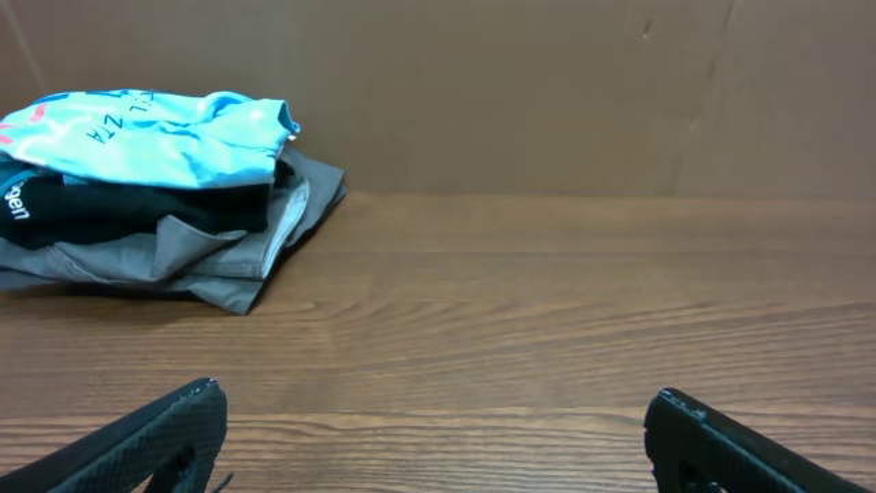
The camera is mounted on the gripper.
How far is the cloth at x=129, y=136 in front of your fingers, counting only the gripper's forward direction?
approx. 11.9 inches
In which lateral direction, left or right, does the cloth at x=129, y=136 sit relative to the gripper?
left
